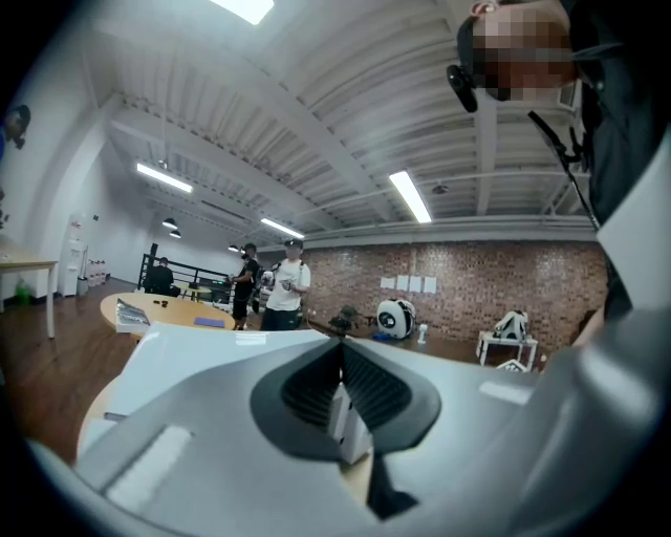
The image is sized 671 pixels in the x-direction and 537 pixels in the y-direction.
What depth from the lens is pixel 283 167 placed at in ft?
7.723

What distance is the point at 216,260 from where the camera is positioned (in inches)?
179.10

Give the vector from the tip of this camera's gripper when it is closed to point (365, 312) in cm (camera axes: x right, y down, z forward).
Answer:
(62.2, 104.2, 323.8)

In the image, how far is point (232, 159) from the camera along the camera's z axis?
6.746ft

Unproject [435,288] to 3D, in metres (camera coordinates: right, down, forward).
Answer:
(1.808, 0.490, 2.597)

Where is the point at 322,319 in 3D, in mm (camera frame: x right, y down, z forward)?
(-377, 1514, 4027)

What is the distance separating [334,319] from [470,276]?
279.5cm

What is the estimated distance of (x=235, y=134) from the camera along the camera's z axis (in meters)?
1.661

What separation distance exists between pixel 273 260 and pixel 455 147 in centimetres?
525.2

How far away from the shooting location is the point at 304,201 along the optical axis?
3247 millimetres

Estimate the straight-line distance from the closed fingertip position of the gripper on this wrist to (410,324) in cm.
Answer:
168.1

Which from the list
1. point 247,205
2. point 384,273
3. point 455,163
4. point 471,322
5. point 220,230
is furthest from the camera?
point 220,230

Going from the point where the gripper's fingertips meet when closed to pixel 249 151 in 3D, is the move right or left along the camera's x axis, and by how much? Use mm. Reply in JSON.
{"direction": "left", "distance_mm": 1392}

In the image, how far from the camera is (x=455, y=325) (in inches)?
87.50

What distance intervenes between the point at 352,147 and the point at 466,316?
3.154 metres

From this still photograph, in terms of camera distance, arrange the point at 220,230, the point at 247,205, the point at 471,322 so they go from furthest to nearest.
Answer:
the point at 220,230 > the point at 247,205 > the point at 471,322

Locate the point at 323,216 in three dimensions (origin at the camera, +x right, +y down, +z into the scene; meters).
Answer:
(-0.316, -1.095, 3.691)

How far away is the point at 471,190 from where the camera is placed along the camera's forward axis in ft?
6.374

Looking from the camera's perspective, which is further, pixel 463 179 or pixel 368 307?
pixel 368 307

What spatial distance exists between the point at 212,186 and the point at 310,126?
10.330 ft

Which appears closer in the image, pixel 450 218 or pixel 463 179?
pixel 463 179

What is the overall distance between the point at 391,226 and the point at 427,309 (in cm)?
173.0

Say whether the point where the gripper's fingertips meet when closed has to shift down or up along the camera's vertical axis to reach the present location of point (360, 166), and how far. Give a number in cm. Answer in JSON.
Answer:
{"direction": "up", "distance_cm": 146.0}

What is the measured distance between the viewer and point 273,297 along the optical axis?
1678 millimetres

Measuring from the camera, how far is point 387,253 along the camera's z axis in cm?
339.9

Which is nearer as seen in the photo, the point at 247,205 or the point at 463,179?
the point at 463,179

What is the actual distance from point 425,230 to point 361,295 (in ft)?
6.379
